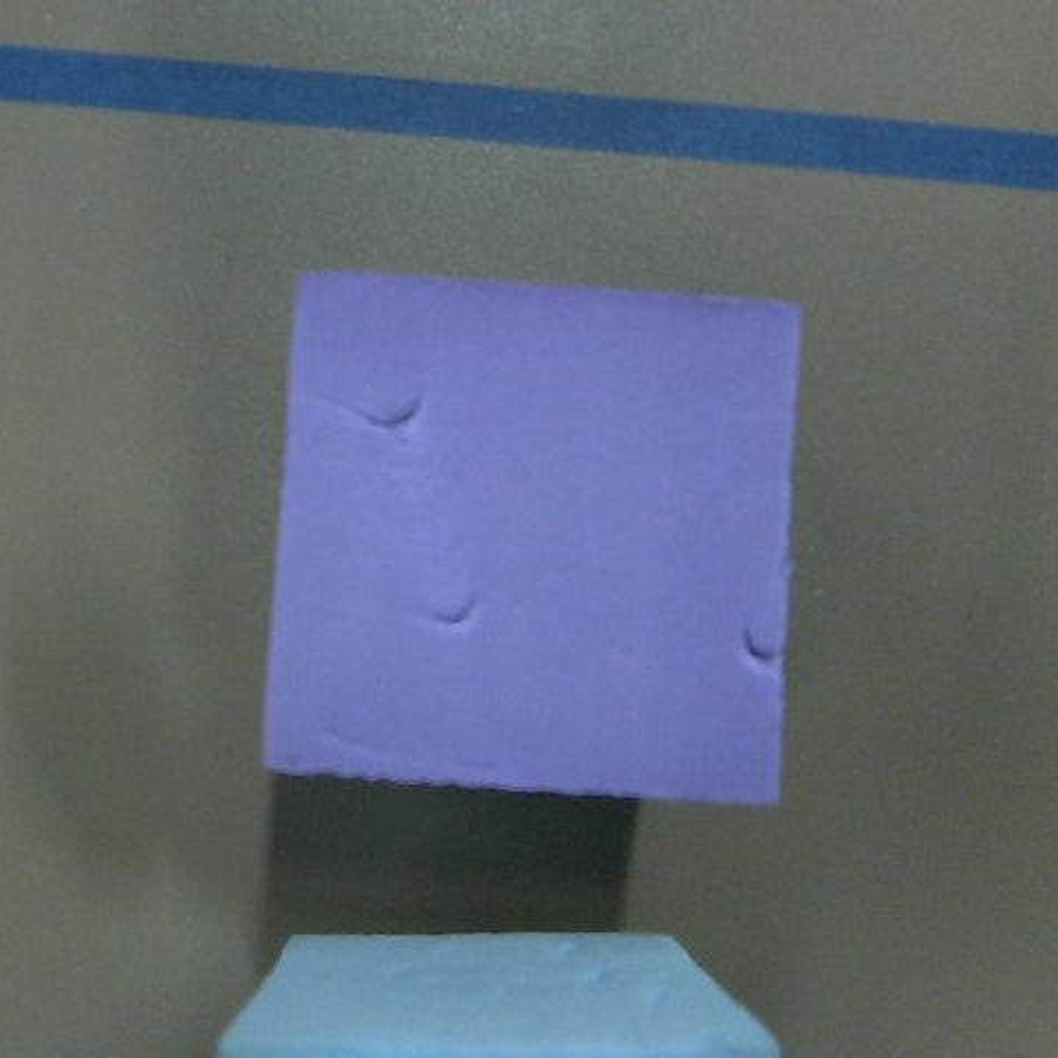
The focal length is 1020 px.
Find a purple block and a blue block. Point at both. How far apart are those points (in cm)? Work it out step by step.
Purple block: pixel (534, 567), depth ~ 12.1 cm
Blue block: pixel (479, 992), depth ~ 12.9 cm
Gap across the image ~ 5.5 cm
Depth gap = 12.9 - 12.1 = 0.8 cm
Distance = sqrt(gap across the image**2 + depth gap**2) = sqrt(5.5**2 + 0.8**2) = 5.6 cm
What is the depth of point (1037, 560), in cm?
18.0
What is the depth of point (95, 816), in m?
0.181
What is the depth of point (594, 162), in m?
0.182
